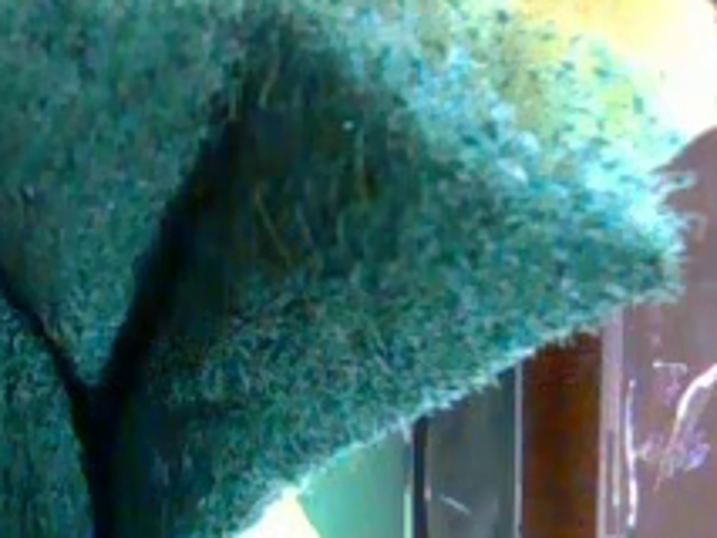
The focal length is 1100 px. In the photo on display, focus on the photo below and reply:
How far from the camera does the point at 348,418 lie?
71mm

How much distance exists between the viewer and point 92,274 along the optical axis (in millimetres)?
66

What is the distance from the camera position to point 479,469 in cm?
23.0

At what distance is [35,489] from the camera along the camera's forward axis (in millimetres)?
70

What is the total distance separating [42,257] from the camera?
0.064 meters

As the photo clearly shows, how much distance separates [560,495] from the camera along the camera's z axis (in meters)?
0.267

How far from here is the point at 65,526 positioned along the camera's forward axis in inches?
2.80

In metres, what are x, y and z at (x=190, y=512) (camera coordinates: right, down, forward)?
(-0.011, 0.016, 0.071)

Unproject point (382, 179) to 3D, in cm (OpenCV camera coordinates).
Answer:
(0.1, -0.5, 6.3)

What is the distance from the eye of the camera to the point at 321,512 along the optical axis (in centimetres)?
24.8

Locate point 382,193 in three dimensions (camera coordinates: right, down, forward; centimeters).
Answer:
(0.1, -0.4, 6.4)

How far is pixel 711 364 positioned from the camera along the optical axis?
27.7 centimetres
